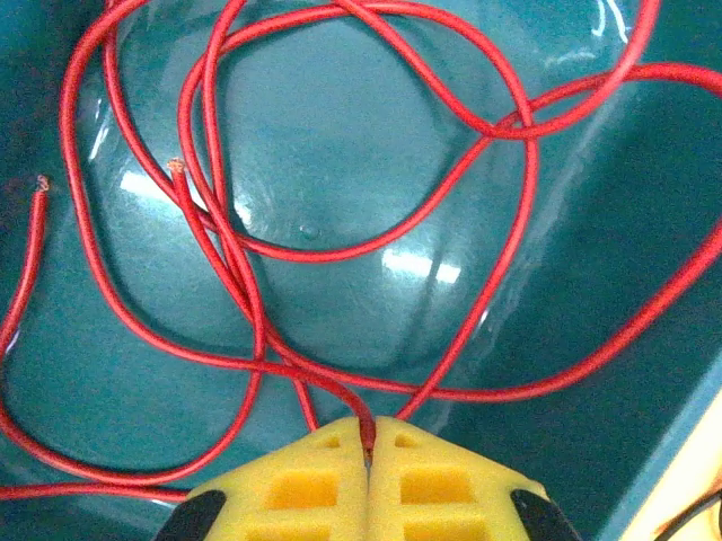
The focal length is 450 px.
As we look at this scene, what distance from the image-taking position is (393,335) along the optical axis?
0.469 feet

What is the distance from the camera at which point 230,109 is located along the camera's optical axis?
0.122 m

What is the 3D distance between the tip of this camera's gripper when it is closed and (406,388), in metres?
0.047

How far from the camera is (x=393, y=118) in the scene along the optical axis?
0.421 ft

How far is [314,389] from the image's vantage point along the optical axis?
0.144 metres

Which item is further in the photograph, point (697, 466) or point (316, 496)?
point (697, 466)

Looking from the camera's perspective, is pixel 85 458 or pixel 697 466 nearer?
pixel 85 458

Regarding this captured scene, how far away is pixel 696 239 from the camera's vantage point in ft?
0.329

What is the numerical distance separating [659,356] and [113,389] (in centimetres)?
14.9

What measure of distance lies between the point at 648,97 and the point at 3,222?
179 mm

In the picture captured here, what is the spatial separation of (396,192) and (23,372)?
123 millimetres

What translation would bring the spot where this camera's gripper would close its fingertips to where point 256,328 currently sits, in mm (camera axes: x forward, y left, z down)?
(35, 31, -20)

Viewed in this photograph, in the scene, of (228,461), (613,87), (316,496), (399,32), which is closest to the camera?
(316,496)

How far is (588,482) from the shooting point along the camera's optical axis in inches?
3.94

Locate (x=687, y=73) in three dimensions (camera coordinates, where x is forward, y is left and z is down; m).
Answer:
(0.091, -0.068, -0.042)

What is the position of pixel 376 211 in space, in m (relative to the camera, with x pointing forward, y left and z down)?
(0.134, -0.004, -0.019)

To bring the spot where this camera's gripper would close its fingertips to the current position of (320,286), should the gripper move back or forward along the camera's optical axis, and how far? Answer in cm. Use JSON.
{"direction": "forward", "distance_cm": 4.3}

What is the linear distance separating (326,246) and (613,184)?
86 mm

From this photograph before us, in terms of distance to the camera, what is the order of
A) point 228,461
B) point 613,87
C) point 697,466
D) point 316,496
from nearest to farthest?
point 316,496 → point 613,87 → point 228,461 → point 697,466

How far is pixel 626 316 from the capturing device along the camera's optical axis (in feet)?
0.358

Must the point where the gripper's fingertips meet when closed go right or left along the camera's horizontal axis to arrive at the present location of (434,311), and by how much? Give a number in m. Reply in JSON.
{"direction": "right", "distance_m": 0.023}

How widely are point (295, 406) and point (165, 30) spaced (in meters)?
0.115

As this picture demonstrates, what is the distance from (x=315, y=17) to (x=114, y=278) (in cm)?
9.3

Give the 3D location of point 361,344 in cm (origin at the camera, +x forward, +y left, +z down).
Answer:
(14.2, 0.0, 2.2)

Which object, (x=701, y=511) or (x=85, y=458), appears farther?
(x=701, y=511)

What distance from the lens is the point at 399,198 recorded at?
13.4 centimetres

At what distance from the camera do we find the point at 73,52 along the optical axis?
0.107 metres
